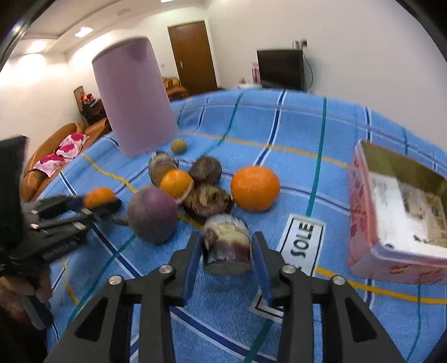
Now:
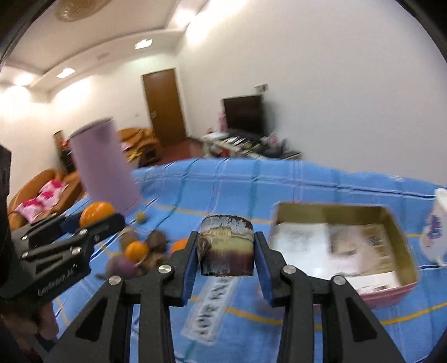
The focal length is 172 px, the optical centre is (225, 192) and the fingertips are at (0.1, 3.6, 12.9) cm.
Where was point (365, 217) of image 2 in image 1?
[429, 184]
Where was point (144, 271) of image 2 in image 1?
[189, 212]
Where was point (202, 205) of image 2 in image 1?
[259, 135]
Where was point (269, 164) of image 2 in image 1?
[338, 103]
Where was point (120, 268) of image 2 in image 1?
[151, 206]
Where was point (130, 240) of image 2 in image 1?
[168, 170]
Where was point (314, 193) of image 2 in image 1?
[386, 144]
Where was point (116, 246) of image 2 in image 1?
[148, 178]
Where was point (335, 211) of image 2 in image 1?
[409, 167]
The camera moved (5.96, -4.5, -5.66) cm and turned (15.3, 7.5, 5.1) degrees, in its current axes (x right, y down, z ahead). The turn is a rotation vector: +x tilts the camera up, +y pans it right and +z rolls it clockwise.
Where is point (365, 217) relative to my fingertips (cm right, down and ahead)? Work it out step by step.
In image 1: (429, 184)
Lens distortion: too large to triangulate
Depth by eye: about 20.4 cm
Right of the camera: about 22.4 cm
Down from the camera: about 4.0 cm
From the fingertips = (right, down, depth) - fingertips = (22.4, 4.0, 20.4) - (0.1, 3.6, 12.9) = (22.3, 0.4, 7.5) cm
Between the fingers? no
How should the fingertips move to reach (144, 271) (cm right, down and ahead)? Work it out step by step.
In image 1: (189, 212)
Lens distortion: too large to triangulate
Depth by eye: about 19.4 cm
Right of the camera: about -10.9 cm
Down from the camera: about 10.6 cm
From the fingertips = (right, down, depth) - fingertips = (-10.9, 10.6, 19.4) - (0.1, 3.6, 12.9) = (-11.0, 7.0, 6.5) cm
Between the fingers? no
